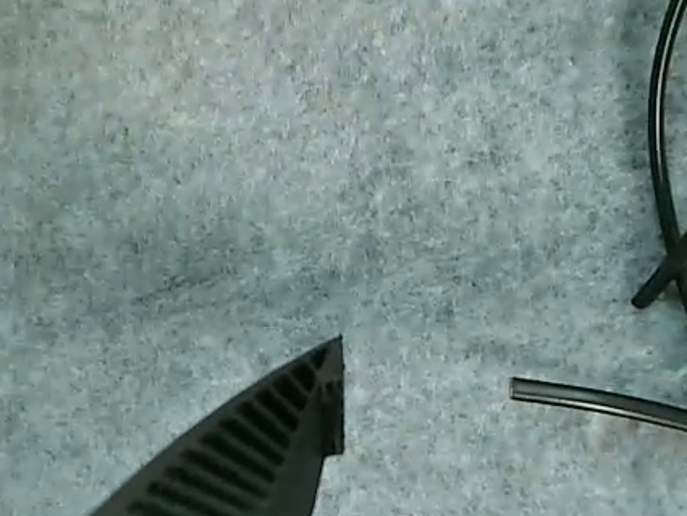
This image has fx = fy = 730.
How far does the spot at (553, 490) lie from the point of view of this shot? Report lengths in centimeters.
18.1 centimeters, roughly.

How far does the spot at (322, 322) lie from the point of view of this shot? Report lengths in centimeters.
19.7 centimeters, roughly.

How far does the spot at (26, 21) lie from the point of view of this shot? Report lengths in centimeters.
22.0 centimeters, roughly.

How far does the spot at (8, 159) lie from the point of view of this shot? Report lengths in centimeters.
22.4 centimeters, roughly.

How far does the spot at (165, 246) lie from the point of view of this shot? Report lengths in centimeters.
21.0 centimeters, roughly.

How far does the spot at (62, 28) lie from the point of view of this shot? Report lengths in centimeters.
21.6 centimeters, roughly.

